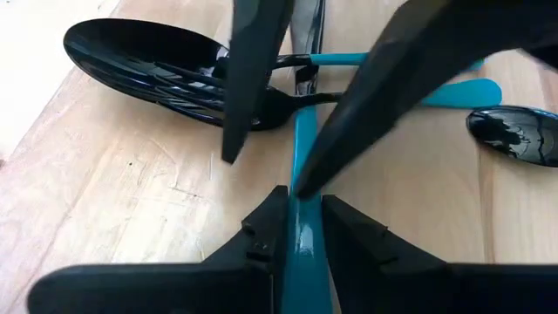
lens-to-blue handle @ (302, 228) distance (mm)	92
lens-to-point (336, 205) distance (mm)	93
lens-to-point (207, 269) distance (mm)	35
